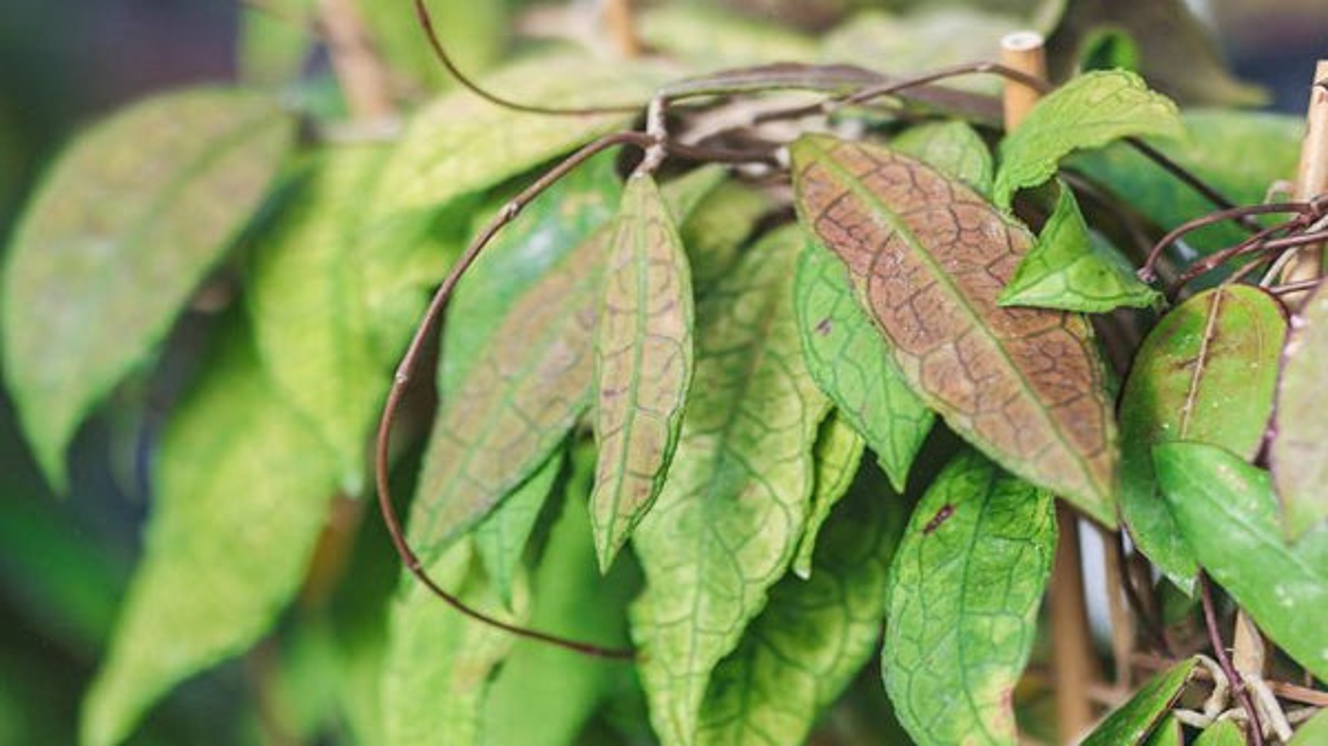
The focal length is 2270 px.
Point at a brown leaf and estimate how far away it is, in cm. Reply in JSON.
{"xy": [961, 317], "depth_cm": 48.7}
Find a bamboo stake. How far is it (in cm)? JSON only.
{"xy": [1025, 63], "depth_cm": 56.4}
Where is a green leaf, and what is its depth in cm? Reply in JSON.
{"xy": [640, 366], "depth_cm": 50.4}
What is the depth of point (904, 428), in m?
0.496
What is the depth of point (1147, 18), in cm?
67.3
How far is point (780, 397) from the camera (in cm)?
54.6
